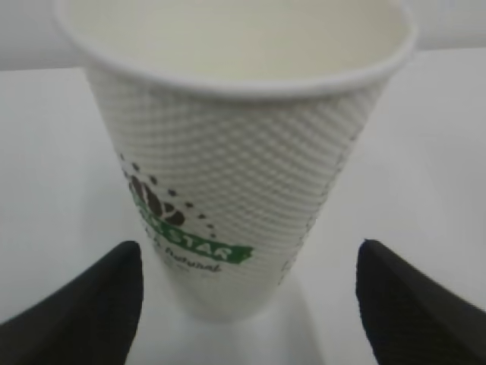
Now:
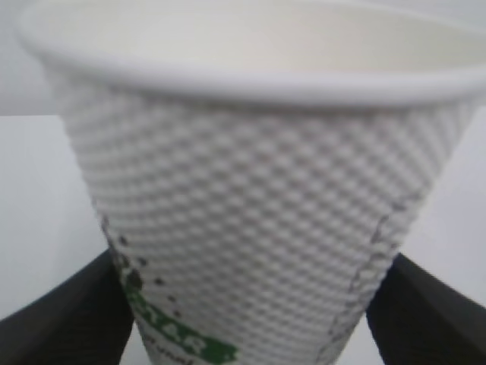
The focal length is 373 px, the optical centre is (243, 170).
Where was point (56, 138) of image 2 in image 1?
[83, 93]
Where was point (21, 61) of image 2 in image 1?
[46, 29]
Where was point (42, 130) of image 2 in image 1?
[70, 88]
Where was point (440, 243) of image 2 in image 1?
[405, 166]
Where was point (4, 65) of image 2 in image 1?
[31, 33]
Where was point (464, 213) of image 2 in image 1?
[429, 142]
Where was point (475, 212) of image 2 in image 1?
[439, 142]
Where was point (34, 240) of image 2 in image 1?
[78, 170]
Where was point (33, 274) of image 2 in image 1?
[82, 193]
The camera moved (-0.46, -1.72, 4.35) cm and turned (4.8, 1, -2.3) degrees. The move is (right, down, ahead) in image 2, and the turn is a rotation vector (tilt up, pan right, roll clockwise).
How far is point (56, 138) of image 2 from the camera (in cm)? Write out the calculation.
Same point in image 1: (83, 93)
Lens distortion: small
Corrected for the turn = (83, 93) rotated by (-4.8, -1, 2.3) degrees = (80, 118)
Shift in x = 80 - 56 = 24 px
Pixels from centre = 80 - 243 = -163 px
Depth = (focal length × move right - pixels from centre × move ahead) / shift = (373 × (-0.46) - (-163) × 4.35) / 24 = (-171.58 - (-709.05)) / 24 = 537.47 / 24 = 22.4 cm
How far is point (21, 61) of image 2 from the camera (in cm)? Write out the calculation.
Same point in image 1: (46, 29)
Lens distortion: small
Corrected for the turn = (46, 29) rotated by (-4.8, -1, 2.3) degrees = (48, 55)
Shift in x = 48 - 21 = 27 px
Pixels from centre = 48 - 243 = -195 px
Depth = (focal length × move right - pixels from centre × move ahead) / shift = (373 × (-0.46) - (-195) × 4.35) / 27 = (-171.58 - (-848.25)) / 27 = 676.67 / 27 = 25.1 cm
